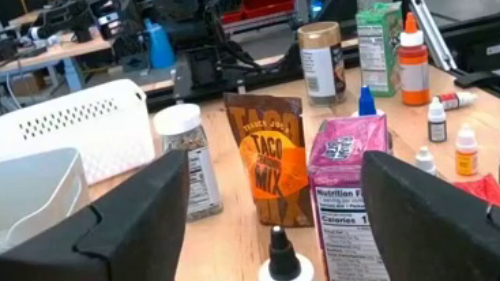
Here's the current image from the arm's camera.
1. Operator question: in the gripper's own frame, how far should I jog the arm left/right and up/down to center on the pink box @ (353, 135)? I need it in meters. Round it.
Shift 0.06 meters to the right and 0.07 meters down.
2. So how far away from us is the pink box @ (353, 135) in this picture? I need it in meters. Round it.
I'd say 0.29 meters.
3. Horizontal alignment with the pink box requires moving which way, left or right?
I'd say right.
